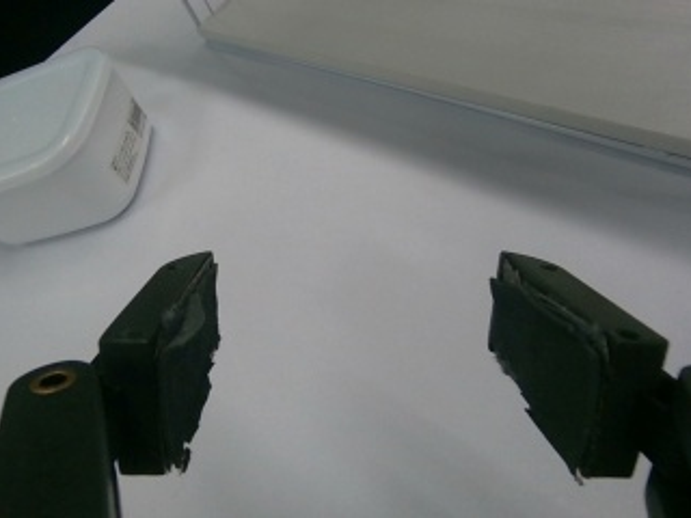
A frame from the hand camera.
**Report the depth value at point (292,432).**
19.5 centimeters

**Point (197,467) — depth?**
19.8 centimeters

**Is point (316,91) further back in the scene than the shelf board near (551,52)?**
yes

